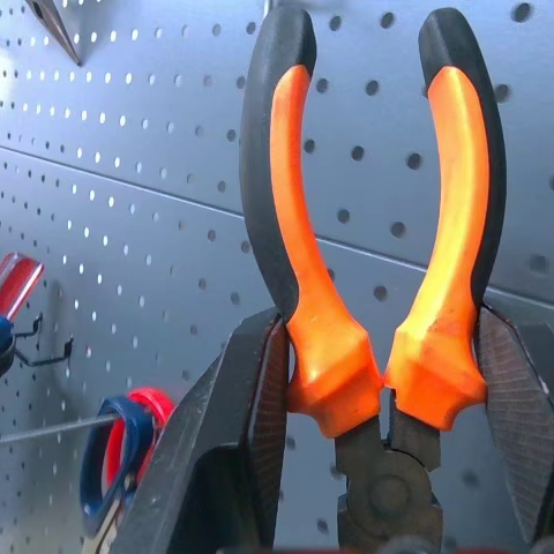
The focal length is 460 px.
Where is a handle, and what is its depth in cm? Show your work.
Position in the image: (435, 380)
Edges: (432, 425), (470, 30)
Apparent size = √((470 - 432)² + (425 - 30)²) = 397 px
Actual size ≈ 8.0 cm
Depth = focal length × actual size / apparent size = 460 × 8.0 / 397 = 9.3 cm
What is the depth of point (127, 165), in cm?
26.9
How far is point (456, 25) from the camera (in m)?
0.092
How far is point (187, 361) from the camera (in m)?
0.236
